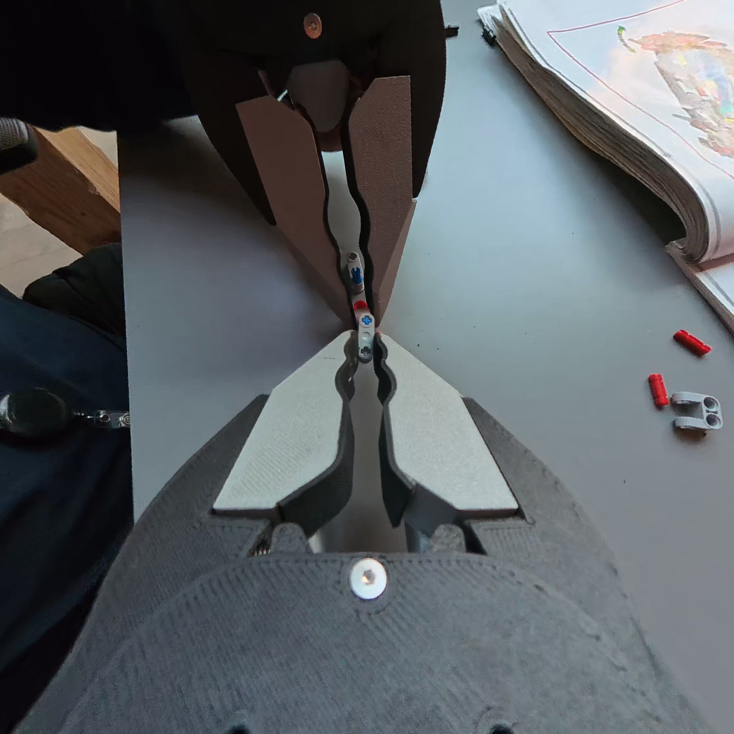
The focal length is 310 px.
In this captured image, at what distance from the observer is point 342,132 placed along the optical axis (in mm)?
121

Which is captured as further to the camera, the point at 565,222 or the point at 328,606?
the point at 565,222

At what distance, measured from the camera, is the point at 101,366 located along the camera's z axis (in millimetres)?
244

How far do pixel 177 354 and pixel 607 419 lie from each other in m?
0.23

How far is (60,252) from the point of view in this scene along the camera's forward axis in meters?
1.13

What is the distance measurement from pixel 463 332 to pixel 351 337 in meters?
0.07

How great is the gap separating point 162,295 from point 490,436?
202 millimetres

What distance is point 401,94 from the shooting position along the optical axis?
11.4 cm

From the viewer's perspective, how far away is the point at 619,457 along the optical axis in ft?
0.47

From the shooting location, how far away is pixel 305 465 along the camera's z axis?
7.3 centimetres

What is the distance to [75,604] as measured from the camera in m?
0.18

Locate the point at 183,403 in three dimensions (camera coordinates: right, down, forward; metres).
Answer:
(-0.099, 0.020, 0.167)

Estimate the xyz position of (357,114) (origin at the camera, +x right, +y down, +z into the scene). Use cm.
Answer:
(-0.4, -9.5, 11.5)

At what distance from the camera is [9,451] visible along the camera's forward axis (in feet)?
0.55

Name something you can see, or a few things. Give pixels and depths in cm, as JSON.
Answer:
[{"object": "blue cross axle", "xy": [367, 319], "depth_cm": 15.2}, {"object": "open instruction booklet", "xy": [635, 119], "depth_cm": 18.2}]

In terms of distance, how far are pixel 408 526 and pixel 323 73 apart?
0.19m

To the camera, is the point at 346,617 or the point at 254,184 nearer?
the point at 346,617
